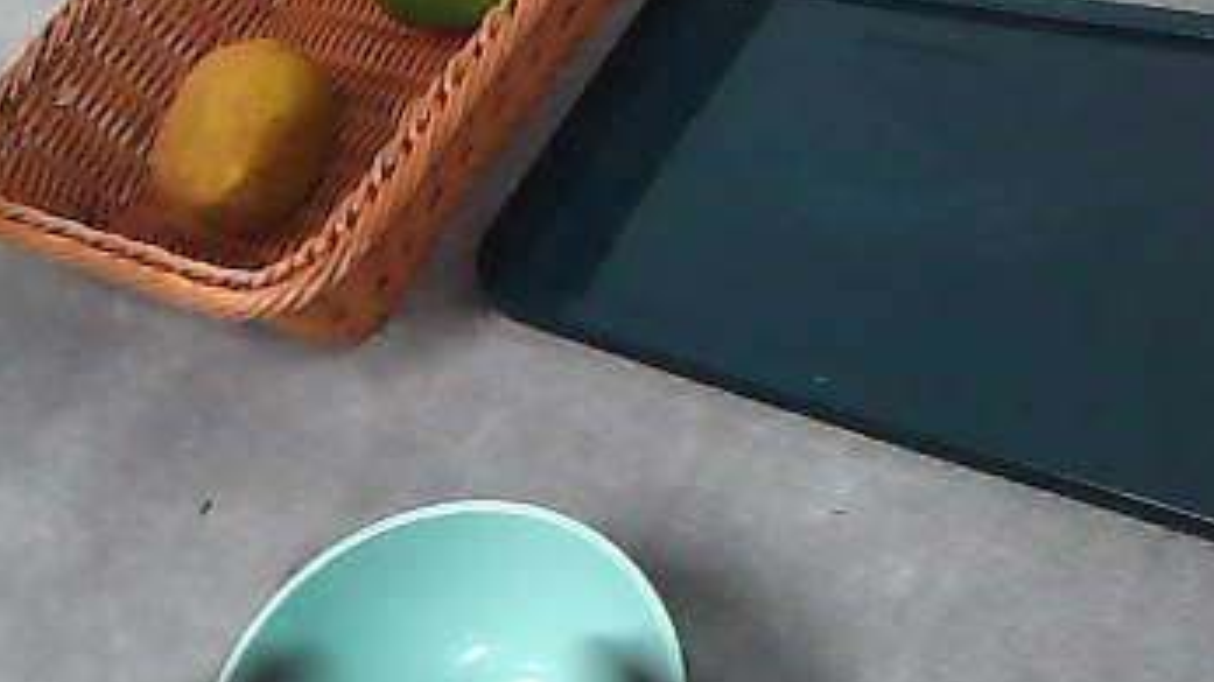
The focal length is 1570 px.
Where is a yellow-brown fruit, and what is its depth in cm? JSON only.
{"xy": [246, 131], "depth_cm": 53.1}
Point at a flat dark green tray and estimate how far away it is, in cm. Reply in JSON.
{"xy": [1012, 229], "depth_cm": 44.7}
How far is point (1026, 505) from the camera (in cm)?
40.0
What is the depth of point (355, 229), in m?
0.462
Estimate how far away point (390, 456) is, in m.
0.483
